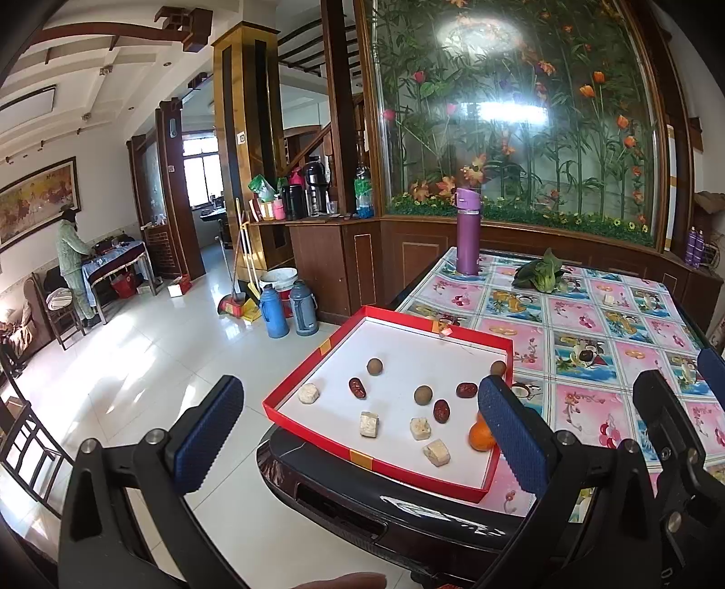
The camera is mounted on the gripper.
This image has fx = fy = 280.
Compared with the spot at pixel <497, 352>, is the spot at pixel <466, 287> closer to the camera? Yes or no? No
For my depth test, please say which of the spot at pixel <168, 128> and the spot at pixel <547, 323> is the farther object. I think the spot at pixel <168, 128>.
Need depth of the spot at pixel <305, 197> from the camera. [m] I'd say 1.82m.
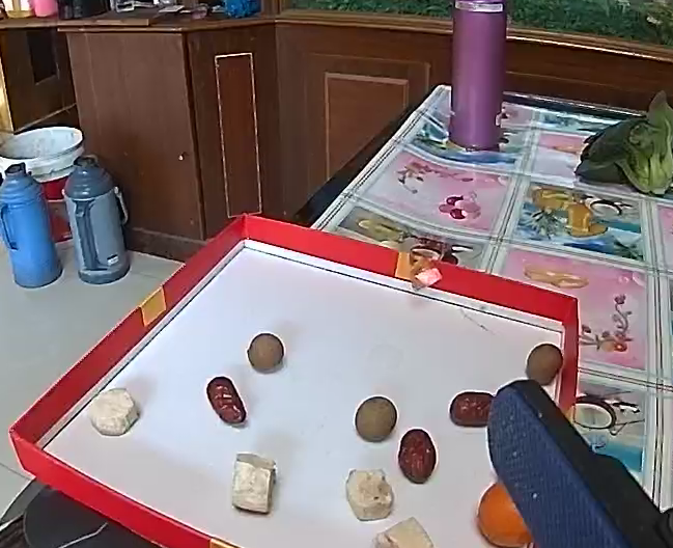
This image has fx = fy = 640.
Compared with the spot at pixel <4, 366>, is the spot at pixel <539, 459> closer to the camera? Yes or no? Yes
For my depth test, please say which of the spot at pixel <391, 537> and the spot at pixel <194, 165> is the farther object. I think the spot at pixel <194, 165>.
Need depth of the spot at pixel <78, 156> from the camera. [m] I'd say 1.77m.
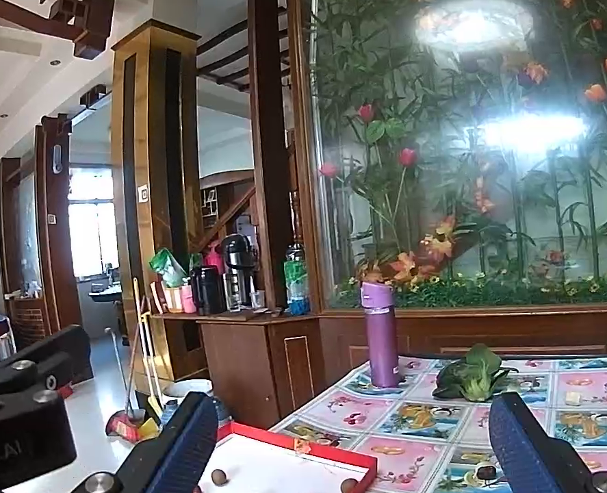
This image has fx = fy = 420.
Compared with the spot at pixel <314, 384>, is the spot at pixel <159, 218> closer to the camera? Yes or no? No
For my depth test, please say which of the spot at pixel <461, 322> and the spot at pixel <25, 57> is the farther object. I think the spot at pixel <25, 57>.
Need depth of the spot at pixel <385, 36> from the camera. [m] I'd say 1.73m.
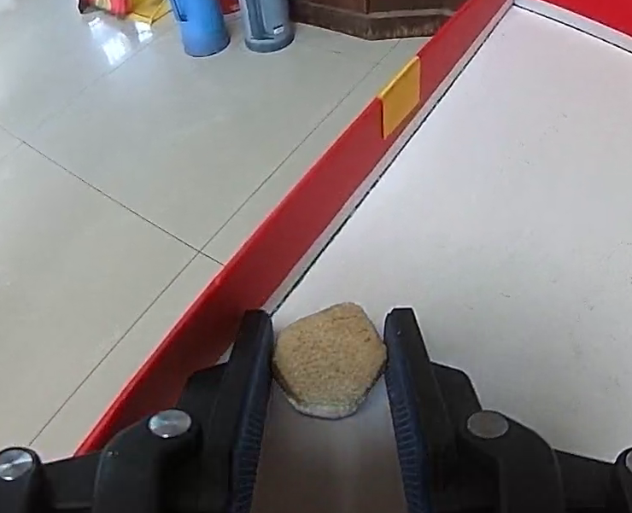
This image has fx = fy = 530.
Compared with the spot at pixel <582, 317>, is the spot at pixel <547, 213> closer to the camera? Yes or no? No
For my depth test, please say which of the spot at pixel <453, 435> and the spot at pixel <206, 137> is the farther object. I think the spot at pixel <206, 137>.
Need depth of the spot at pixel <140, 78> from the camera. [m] I'd say 1.54m.
